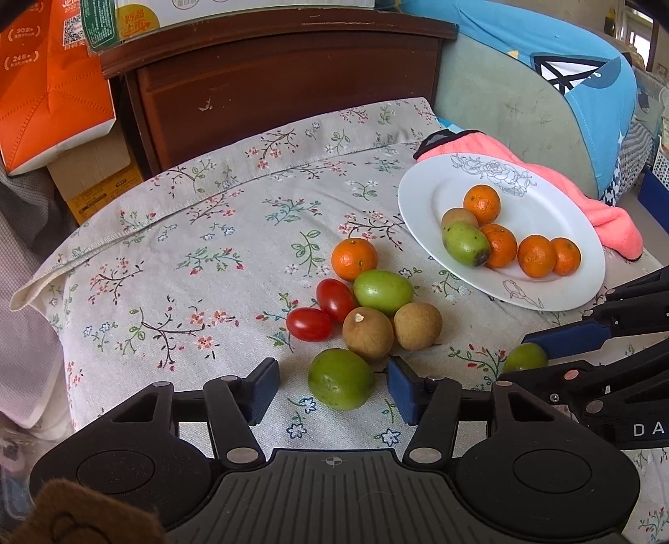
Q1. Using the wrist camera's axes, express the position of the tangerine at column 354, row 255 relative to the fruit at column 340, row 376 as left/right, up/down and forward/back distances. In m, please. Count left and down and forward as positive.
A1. -0.010, -0.062, +0.053

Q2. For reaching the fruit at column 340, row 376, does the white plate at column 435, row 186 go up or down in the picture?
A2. down

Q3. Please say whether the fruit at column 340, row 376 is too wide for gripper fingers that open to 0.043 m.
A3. No

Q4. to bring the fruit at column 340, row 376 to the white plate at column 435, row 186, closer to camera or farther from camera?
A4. farther

